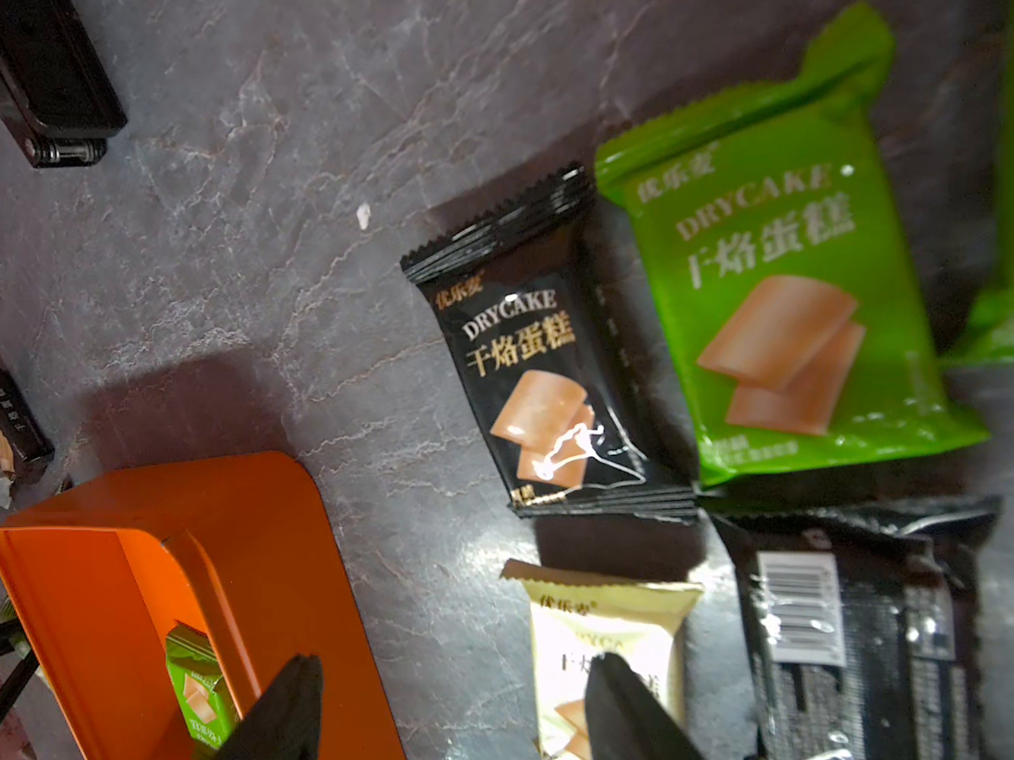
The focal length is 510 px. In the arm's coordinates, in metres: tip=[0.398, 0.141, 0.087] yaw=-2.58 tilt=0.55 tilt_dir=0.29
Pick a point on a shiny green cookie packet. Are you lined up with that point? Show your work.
Shiny green cookie packet: at (748, 183)
Spot straight below the gripper: (564, 523)
Error right in the picture ≈ 0.032 m
Error up in the picture ≈ 0.084 m
Picture right, in the arm's axes = (cos(yaw), sin(yaw)) = (cos(-2.58), sin(-2.58)) = (-0.846, -0.533)
Picture up, in the arm's axes = (-sin(yaw), cos(yaw)) = (0.533, -0.846)
Move = error right * picture right + error up * picture up = 0.032 * (-0.846, -0.533) + 0.084 * (0.533, -0.846) = (0.018, -0.088) m
Goal = tip + move = (0.398, 0.141) + (0.018, -0.088) = (0.416, 0.053) m
Distance to move = sqrt(0.018^2 + (-0.088)^2) = 0.090 m
Lined up (within 0.02 m)? 0.090 >= 0.02, so no
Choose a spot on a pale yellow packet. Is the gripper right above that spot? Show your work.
Pale yellow packet: at (596, 613)
Spot straight below the gripper: (564, 523)
Error right in the picture ≈ 0.012 m
Error up in the picture ≈ -0.024 m
Picture right, in the arm's axes = (cos(yaw), sin(yaw)) = (cos(-2.58), sin(-2.58)) = (-0.846, -0.533)
Picture up, in the arm's axes = (-sin(yaw), cos(yaw)) = (0.533, -0.846)
Move = error right * picture right + error up * picture up = 0.012 * (-0.846, -0.533) + (-0.024) * (0.533, -0.846) = (-0.023, 0.014) m
Goal = tip + move = (0.398, 0.141) + (-0.023, 0.014) = (0.375, 0.155) m
Distance to move = sqrt((-0.023)^2 + 0.014^2) = 0.027 m
Lined up (within 0.02 m)? 0.027 >= 0.02, so no
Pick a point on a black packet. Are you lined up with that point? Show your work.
Black packet: at (504, 281)
Spot straight below the gripper: (564, 523)
Error right in the picture ≈ -0.019 m
Error up in the picture ≈ 0.062 m
Picture right, in the arm's axes = (cos(yaw), sin(yaw)) = (cos(-2.58), sin(-2.58)) = (-0.846, -0.533)
Picture up, in the arm's axes = (-sin(yaw), cos(yaw)) = (0.533, -0.846)
Move = error right * picture right + error up * picture up = -0.019 * (-0.846, -0.533) + 0.062 * (0.533, -0.846) = (0.049, -0.042) m
Goal = tip + move = (0.398, 0.141) + (0.049, -0.042) = (0.447, 0.099) m
Distance to move = sqrt(0.049^2 + (-0.042)^2) = 0.065 m
Lined up (within 0.02 m)? 0.065 >= 0.02, so no
